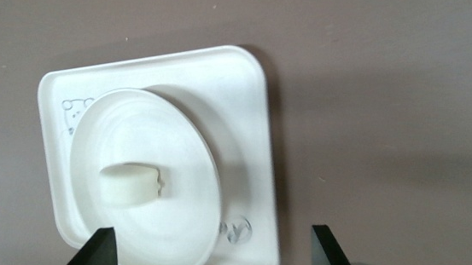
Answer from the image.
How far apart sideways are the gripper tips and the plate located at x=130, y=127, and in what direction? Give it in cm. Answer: left 10.4
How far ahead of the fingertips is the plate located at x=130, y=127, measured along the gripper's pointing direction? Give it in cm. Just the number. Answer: 20.5
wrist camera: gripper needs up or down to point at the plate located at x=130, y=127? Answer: up
